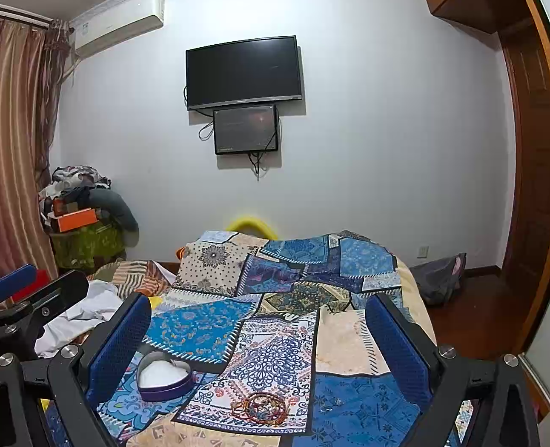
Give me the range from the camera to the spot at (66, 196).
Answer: Looks like 1.36 m.
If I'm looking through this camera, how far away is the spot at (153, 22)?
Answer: The depth is 1.36 m.
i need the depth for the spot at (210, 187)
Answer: 1.71 m from the camera.
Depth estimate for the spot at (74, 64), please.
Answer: About 1.51 m.
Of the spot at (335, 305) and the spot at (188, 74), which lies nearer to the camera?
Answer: Should be the spot at (335, 305).
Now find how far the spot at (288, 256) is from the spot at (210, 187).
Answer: roughly 0.94 m
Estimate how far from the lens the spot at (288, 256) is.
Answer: I'd say 0.99 m.
